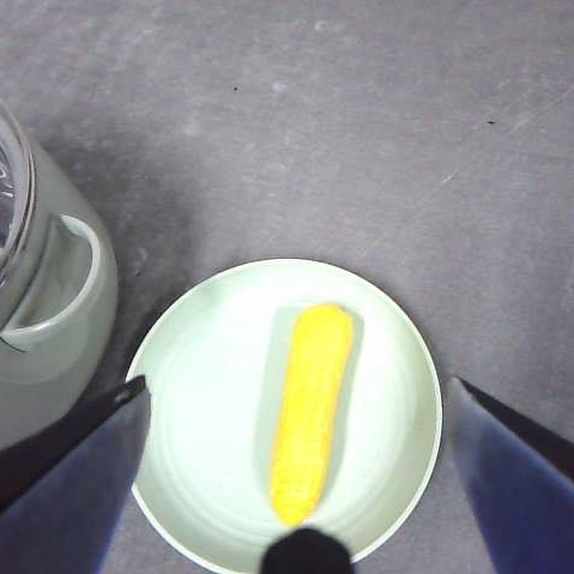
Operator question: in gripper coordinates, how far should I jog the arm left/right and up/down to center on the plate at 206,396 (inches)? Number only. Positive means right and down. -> -2.4, 5.1
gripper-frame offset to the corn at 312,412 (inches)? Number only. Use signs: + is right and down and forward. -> 0.3, 4.4, 6.0
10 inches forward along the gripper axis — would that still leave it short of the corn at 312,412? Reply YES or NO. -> NO.
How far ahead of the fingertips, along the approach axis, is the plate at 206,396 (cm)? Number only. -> 19.6
